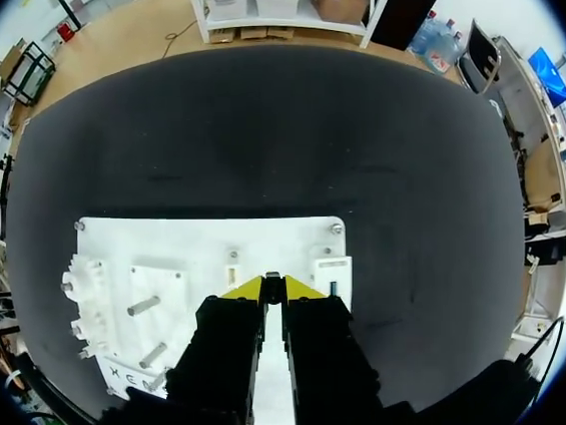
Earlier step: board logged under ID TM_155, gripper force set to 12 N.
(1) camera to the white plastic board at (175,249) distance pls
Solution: 168 millimetres
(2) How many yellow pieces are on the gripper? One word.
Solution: Two
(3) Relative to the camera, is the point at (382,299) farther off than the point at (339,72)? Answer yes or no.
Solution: no
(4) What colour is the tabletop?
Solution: The tabletop is black.
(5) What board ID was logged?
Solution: TM_155
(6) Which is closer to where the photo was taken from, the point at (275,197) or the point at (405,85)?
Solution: the point at (275,197)
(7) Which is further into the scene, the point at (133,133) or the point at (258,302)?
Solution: the point at (133,133)
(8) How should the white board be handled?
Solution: Hold it by its flat edges and avoid pulling on the parts mounted on it.
